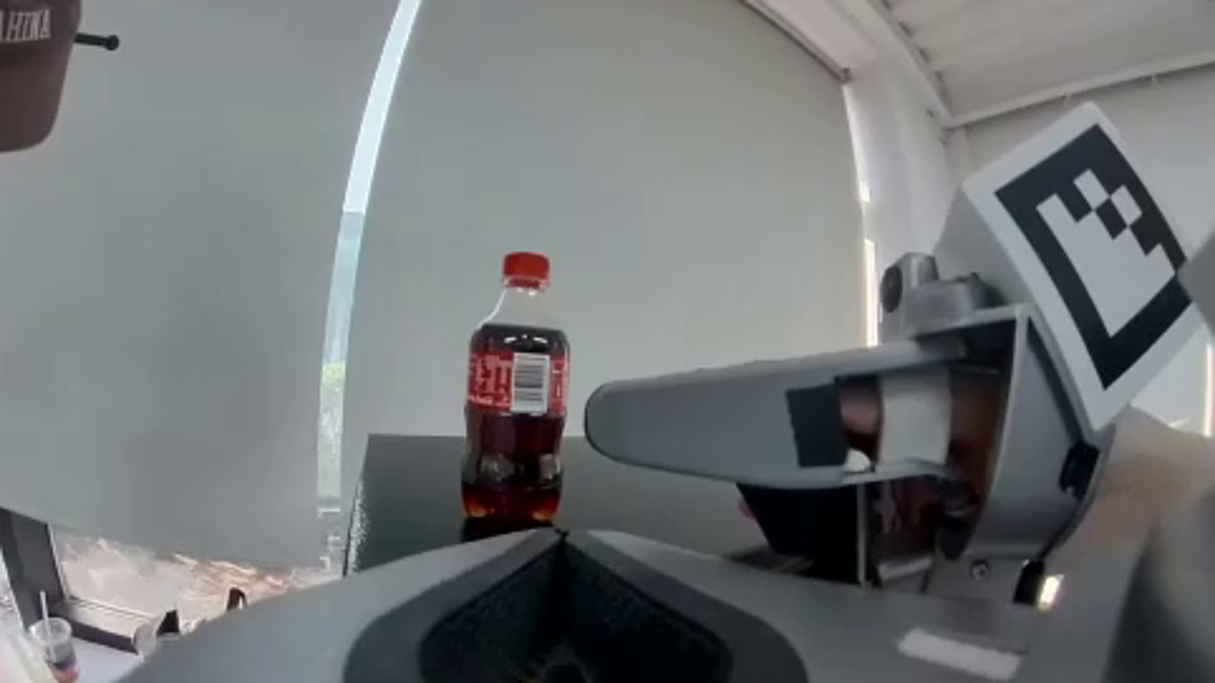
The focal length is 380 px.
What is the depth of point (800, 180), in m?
1.136
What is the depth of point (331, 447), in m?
0.600
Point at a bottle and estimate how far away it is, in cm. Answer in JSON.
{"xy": [520, 351], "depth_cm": 20.8}
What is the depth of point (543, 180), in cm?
76.2
